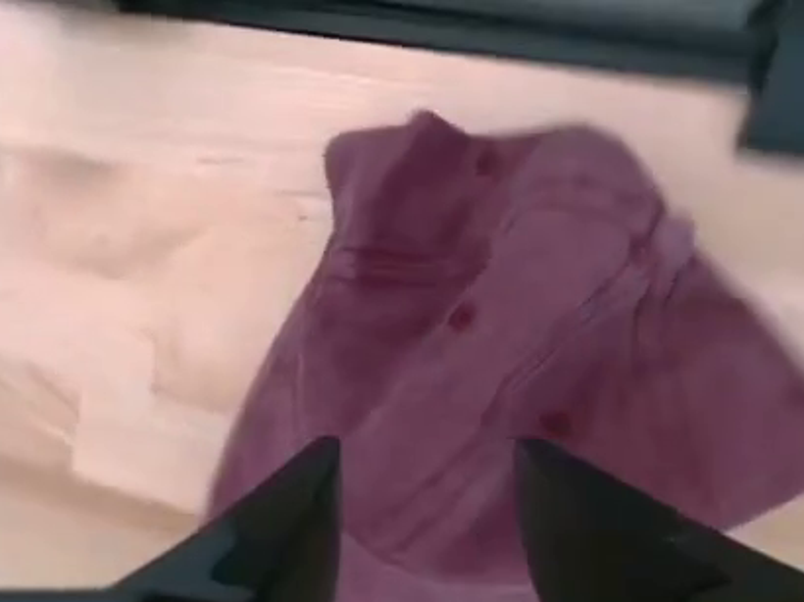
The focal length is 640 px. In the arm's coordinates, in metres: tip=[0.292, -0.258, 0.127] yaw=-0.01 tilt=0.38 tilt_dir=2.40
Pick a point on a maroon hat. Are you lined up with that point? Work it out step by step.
Maroon hat: at (516, 310)
Going straight down, the gripper lands at: (493, 394)
Gap right in the picture ≈ 0.007 m
Gap up in the picture ≈ 0.025 m
Picture right, in the arm's axes = (cos(yaw), sin(yaw)) = (cos(-0.01), sin(-0.01)) = (1.000, -0.010)
Picture up, in the arm's axes = (-sin(yaw), cos(yaw)) = (0.010, 1.000)
Move = gap right × picture right + gap up × picture up = 0.007 × (1.000, -0.010) + 0.025 × (0.010, 1.000) = (0.007, 0.025) m
New position = tip + move = (0.292, -0.258) + (0.007, 0.025) = (0.299, -0.233) m
Length of the move = √(0.007² + 0.025²) = 0.026 m
Lined up (within 0.02 m)? 0.026 ≥ 0.02, so no
